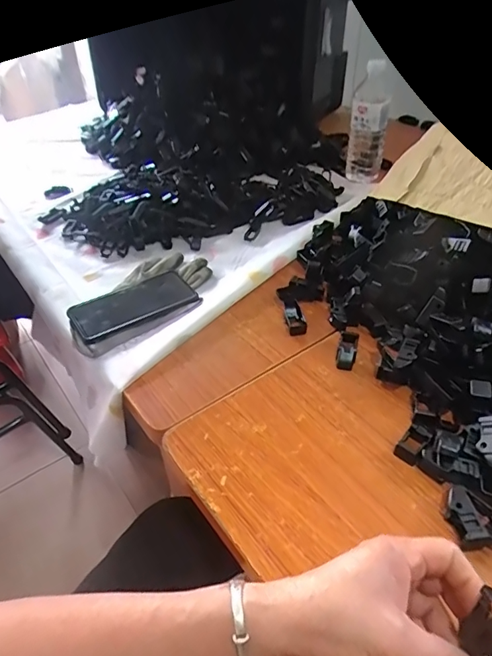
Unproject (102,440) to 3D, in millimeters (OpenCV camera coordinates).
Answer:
(-170, 134, 542)

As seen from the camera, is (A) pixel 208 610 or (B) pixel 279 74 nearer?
(A) pixel 208 610

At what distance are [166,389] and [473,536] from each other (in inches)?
12.73

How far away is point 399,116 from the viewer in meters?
1.155

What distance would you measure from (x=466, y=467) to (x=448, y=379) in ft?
0.328

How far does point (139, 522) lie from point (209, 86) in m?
0.862

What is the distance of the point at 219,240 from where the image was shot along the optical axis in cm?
74.5

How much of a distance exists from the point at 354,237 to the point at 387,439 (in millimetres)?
315

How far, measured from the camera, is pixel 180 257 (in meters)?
0.697

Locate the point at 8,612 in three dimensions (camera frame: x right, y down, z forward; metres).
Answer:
(-0.144, 0.173, 0.278)

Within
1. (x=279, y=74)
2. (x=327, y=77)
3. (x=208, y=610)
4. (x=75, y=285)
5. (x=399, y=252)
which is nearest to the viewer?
(x=208, y=610)

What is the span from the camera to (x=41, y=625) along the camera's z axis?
268 mm

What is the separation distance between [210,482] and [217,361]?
0.498 feet

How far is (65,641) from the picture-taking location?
10.42 inches

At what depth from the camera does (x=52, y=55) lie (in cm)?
176.0

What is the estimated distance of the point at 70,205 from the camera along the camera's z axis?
0.809 meters

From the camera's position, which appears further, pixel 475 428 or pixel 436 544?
pixel 475 428

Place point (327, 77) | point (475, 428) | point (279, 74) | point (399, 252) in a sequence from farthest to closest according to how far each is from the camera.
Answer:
point (327, 77)
point (279, 74)
point (399, 252)
point (475, 428)

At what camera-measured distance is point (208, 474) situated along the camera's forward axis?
1.422 feet

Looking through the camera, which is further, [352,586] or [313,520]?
[313,520]

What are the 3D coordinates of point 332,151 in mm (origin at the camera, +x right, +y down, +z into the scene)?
(193, -391, 1010)

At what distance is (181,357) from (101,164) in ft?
2.164

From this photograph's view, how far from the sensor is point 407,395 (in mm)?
499
